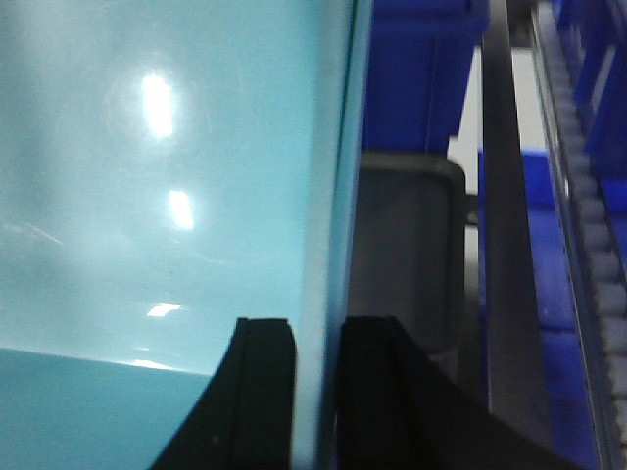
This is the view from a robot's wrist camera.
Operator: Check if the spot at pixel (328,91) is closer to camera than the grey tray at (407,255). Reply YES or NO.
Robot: YES
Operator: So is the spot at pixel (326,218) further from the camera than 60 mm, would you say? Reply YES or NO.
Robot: YES
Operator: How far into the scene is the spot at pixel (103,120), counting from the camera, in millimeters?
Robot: Maybe 206 mm.
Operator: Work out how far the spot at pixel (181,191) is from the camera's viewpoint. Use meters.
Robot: Close to 0.21 m.
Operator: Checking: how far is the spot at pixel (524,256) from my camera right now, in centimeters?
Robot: The spot at pixel (524,256) sits about 44 cm away.
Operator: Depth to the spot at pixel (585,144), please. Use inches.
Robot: Its depth is about 22 in.
